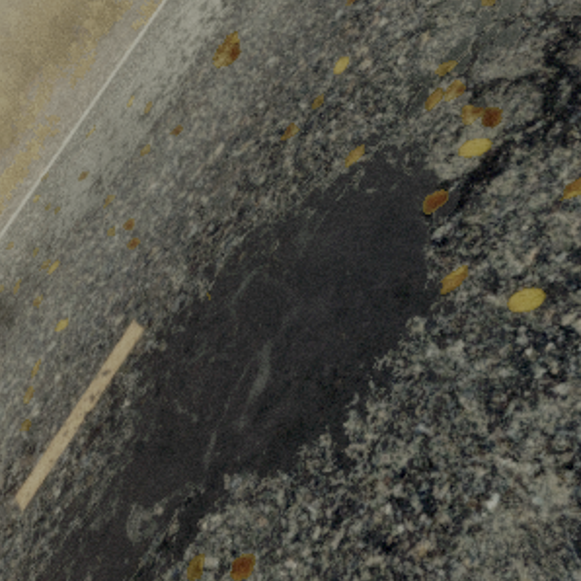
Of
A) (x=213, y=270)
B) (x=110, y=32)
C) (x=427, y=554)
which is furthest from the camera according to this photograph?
(x=110, y=32)

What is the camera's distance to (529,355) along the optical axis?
2.86 metres

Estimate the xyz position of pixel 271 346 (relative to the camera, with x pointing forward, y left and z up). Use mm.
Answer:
(3598, 128, -312)

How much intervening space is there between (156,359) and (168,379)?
8.5 inches

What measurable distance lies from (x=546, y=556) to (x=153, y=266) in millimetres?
3108

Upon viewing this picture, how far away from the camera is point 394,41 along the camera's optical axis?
4311 millimetres

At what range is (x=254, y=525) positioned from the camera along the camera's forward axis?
10.2ft

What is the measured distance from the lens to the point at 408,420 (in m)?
2.98

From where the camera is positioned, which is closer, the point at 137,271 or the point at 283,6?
the point at 137,271

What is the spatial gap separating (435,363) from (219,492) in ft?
4.22

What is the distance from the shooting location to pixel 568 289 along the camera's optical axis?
115 inches

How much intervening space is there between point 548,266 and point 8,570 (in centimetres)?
364

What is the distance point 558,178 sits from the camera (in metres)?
3.19

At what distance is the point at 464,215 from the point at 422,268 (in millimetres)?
340

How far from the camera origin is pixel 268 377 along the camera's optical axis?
3504 millimetres

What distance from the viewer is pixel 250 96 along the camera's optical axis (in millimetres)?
5007

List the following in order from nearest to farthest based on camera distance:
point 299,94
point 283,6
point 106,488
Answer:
point 106,488, point 299,94, point 283,6

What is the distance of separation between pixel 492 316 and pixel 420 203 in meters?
0.80

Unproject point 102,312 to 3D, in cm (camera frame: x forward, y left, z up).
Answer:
(470, 148, -17)

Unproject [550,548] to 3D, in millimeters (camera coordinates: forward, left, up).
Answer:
(2491, -908, -929)

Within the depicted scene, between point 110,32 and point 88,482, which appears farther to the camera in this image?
point 110,32

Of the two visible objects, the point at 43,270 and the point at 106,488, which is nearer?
the point at 106,488

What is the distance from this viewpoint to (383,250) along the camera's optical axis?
138 inches
